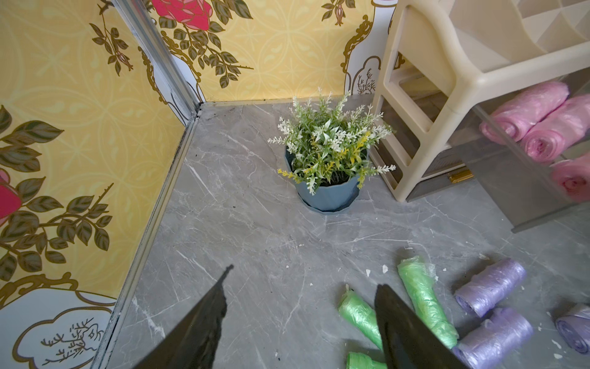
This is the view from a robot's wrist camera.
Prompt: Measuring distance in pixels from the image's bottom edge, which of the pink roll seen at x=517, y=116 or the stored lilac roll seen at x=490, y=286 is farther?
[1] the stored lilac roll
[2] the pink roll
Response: [2] the pink roll

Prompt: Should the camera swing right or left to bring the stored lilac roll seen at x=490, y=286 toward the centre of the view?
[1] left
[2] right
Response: [2] right

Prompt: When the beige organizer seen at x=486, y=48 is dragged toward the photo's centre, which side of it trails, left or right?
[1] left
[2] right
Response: [2] right

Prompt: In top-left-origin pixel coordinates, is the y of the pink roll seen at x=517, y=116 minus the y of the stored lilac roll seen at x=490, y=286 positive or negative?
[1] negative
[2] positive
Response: [1] negative

